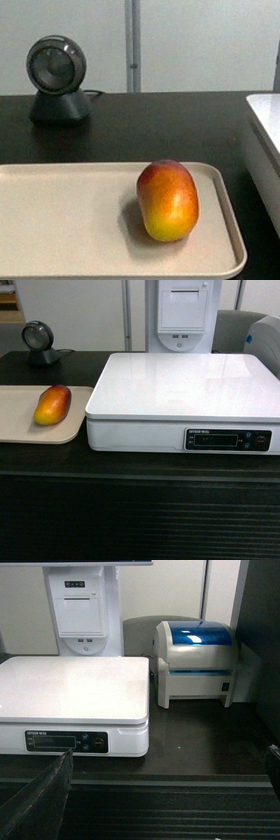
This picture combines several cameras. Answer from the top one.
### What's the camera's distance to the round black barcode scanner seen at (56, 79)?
It's 72.6 cm away.

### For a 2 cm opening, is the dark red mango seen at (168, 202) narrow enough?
no

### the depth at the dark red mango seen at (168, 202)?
The dark red mango seen at (168, 202) sits about 44.4 cm away.

